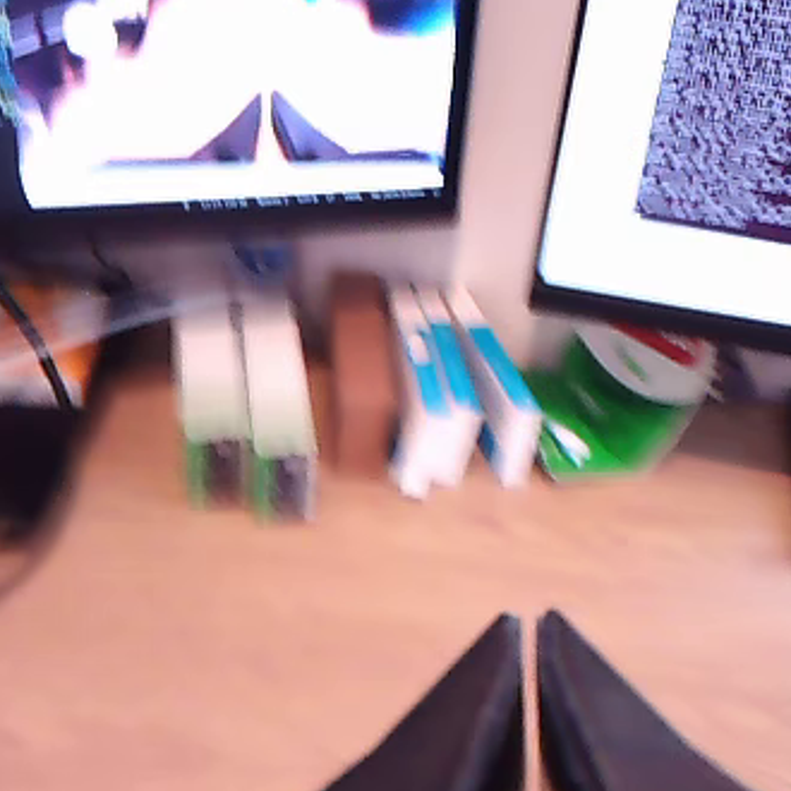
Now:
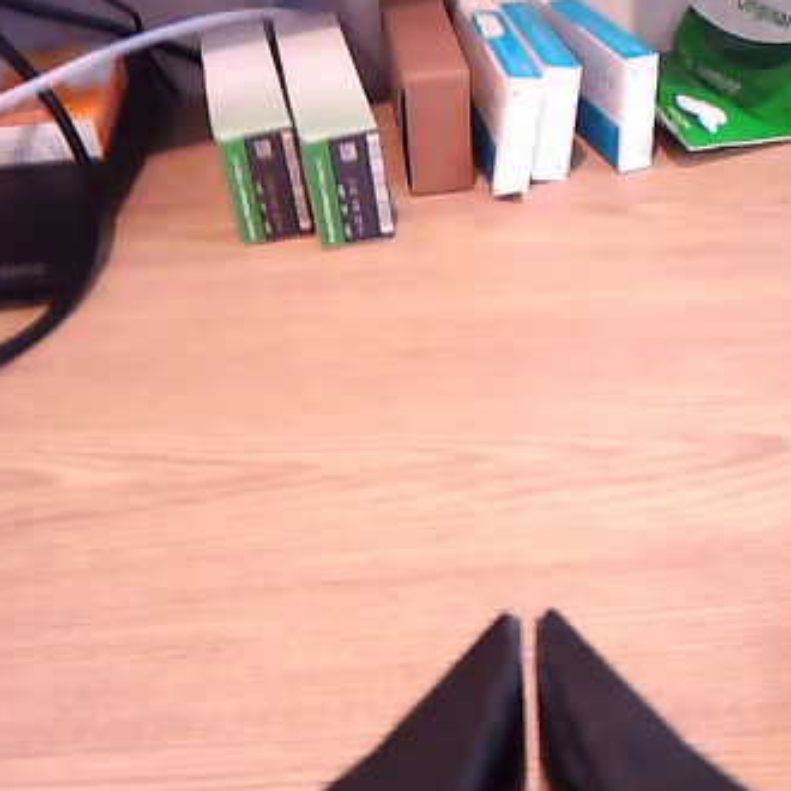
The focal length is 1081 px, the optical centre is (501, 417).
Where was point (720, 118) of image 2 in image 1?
[585, 453]
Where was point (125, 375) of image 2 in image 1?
[85, 637]
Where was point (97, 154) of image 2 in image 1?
[78, 406]
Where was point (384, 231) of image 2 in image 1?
[308, 520]
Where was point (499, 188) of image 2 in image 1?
[405, 490]
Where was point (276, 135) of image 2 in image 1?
[236, 443]
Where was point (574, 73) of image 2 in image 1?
[475, 415]
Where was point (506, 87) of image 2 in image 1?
[422, 417]
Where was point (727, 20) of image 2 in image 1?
[605, 358]
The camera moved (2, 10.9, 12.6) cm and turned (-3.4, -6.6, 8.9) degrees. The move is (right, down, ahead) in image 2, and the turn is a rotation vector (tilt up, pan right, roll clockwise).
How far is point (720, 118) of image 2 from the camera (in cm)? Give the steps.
In image 1: (585, 453)
Lens distortion: small
Without the rotation = (585, 453) rotated by (3.4, 6.6, -8.9) degrees = (711, 366)
Parallax in y = 366 - 118 = 248 px
Pixels from centre = 366 - 417 = -51 px
Depth = (focal length * move down - pixels from centre * move ahead) / parallax = (1081 * 10.9 - (-51) * 12.6) / 248 = (11782.9 - (-642.6)) / 248 = 12425.5 / 248 = 50.1 cm
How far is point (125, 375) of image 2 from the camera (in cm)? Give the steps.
In image 1: (85, 637)
Lens distortion: small
Without the rotation = (85, 637) rotated by (3.4, 6.6, -8.9) degrees = (258, 614)
Parallax in y = 614 - 375 = 239 px
Pixels from centre = 614 - 417 = 197 px
Depth = (focal length * move down - pixels from centre * move ahead) / parallax = (1081 * 10.9 - 197 * 12.6) / 239 = (11782.9 - 2482.2) / 239 = 9300.7 / 239 = 38.9 cm
